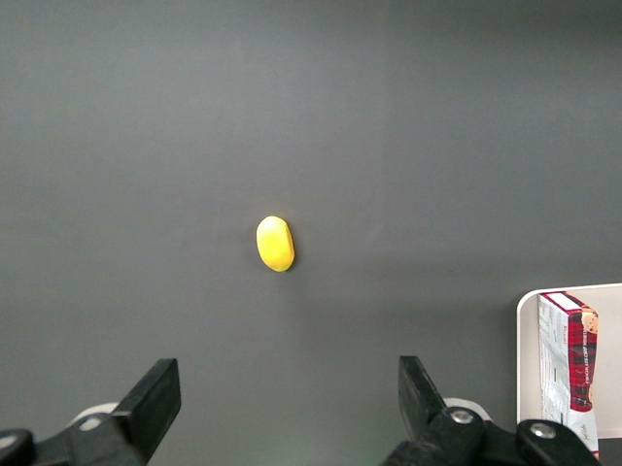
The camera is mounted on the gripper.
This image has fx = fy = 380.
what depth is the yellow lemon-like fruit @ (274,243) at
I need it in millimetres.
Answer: 554 mm
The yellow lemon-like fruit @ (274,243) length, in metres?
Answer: 0.087 m
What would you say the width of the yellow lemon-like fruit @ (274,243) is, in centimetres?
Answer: 5.5 cm
